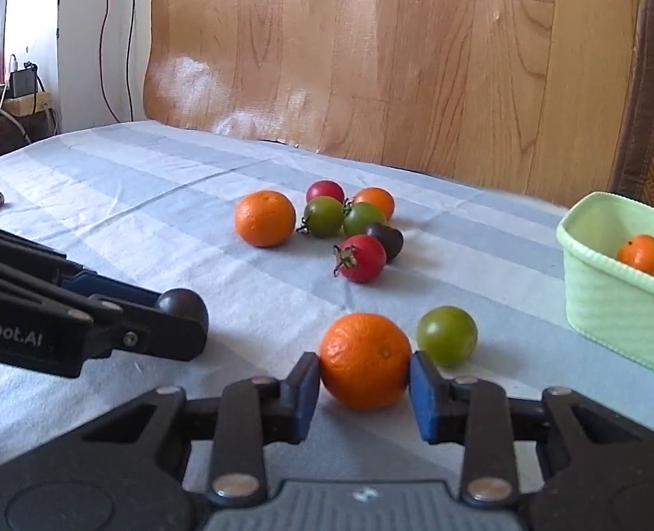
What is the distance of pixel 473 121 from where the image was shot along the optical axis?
0.441 meters

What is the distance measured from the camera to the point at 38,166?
0.440 metres

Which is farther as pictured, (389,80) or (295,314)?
(389,80)

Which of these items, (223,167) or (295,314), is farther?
(223,167)

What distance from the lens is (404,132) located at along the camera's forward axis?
1.601ft

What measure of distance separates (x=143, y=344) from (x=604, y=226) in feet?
1.051

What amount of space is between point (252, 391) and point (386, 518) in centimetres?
4.9

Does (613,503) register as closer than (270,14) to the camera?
Yes

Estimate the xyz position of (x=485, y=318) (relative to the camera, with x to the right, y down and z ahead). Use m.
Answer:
(0.085, 0.029, 0.220)

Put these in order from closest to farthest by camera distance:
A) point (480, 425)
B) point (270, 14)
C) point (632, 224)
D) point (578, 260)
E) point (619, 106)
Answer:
point (480, 425) < point (578, 260) < point (632, 224) < point (619, 106) < point (270, 14)

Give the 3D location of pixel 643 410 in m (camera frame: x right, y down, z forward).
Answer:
(0.146, 0.070, 0.152)

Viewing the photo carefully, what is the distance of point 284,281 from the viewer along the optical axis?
0.246m

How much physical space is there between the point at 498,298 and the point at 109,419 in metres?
0.218

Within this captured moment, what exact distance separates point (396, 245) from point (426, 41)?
0.987 ft

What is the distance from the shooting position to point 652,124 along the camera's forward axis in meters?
0.314

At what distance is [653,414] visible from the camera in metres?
0.149

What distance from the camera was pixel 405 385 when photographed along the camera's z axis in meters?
0.138

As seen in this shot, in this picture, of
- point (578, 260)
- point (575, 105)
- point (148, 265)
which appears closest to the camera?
point (578, 260)

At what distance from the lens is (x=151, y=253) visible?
10.54 inches

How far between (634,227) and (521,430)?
0.956 feet

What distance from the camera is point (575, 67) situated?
1.148 ft

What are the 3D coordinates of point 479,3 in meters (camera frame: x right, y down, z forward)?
(0.158, -0.283, 0.379)

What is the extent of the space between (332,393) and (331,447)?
0.024 m
